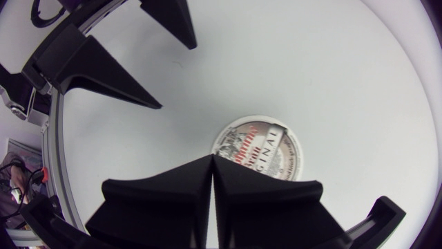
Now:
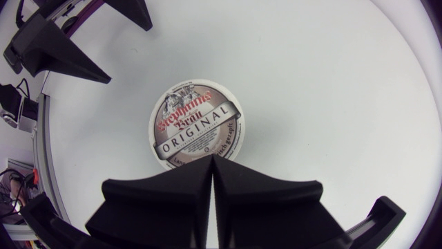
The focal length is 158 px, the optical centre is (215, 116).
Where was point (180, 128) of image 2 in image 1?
hidden
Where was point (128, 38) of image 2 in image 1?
[162, 46]
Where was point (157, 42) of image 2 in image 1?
[199, 60]
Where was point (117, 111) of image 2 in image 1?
[152, 130]
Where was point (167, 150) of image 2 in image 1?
hidden
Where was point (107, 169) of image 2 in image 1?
hidden
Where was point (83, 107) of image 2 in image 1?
[105, 115]
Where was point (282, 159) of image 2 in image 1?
hidden
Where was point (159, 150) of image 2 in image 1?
hidden
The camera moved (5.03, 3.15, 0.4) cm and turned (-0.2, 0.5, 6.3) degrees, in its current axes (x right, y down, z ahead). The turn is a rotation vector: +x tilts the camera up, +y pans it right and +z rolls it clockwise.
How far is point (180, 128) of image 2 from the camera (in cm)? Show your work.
Match in image 1: hidden, so can't triangulate
Estimated depth ≈ 14.7 cm
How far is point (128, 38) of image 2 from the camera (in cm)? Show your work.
Match in image 1: (162, 46)
Lens distortion: too large to triangulate
Estimated depth ≈ 21.2 cm
